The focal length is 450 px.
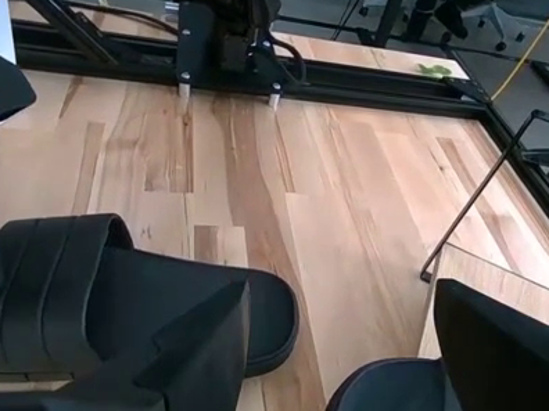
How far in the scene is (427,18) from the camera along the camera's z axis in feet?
10.877

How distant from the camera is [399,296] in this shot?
0.388 metres

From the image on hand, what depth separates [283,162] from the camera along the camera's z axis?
0.491m

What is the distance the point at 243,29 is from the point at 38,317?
38.3 centimetres

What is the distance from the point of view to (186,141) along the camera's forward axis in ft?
1.588

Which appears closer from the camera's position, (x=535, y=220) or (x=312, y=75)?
(x=535, y=220)

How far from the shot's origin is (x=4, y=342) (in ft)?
0.854

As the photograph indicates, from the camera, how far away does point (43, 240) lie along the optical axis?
290mm

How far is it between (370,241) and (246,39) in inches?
10.91

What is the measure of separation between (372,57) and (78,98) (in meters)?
0.446

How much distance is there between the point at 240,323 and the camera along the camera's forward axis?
0.303ft

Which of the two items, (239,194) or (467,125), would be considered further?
(467,125)

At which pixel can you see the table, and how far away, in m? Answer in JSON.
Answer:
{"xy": [165, 223], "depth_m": 0.398}

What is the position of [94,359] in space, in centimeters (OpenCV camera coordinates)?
(-10.5, 9.1, 26.7)

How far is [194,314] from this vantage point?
85 mm

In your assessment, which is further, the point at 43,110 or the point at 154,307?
the point at 43,110

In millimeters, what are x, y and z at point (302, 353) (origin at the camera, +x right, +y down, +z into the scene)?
(22, 112, 332)

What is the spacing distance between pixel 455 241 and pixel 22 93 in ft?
1.303
